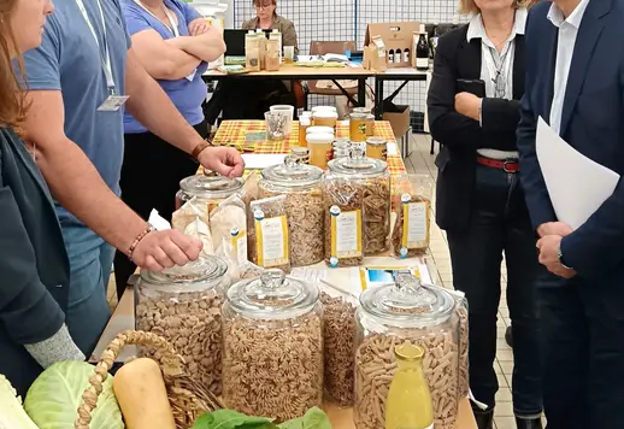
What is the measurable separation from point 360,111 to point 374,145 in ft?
2.07

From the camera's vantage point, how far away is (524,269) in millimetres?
2648

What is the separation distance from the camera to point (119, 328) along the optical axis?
1796 millimetres

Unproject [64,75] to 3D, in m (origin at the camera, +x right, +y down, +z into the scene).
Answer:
(-0.61, -0.34, 1.98)

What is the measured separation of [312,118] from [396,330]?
2215mm

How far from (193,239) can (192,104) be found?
190 cm

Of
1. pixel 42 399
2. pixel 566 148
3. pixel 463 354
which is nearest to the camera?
pixel 42 399

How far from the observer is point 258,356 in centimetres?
140

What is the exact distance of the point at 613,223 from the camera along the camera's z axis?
5.92ft

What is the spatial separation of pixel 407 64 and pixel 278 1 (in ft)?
6.76

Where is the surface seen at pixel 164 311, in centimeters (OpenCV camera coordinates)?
(-27, 18, 150)

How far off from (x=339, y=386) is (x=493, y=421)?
5.30 feet

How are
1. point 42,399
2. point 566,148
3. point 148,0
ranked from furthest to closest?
point 148,0
point 566,148
point 42,399

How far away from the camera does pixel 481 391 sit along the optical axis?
2.78 meters

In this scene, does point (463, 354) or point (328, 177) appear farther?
point (328, 177)

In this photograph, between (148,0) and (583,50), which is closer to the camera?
(583,50)

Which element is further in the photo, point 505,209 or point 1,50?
point 505,209

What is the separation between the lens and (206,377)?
154 centimetres

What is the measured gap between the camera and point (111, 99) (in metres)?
2.10

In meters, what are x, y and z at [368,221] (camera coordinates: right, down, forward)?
(0.14, 0.02, 2.04)

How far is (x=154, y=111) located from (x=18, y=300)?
1184mm

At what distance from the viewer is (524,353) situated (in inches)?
108

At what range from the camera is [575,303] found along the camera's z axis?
2.10 m
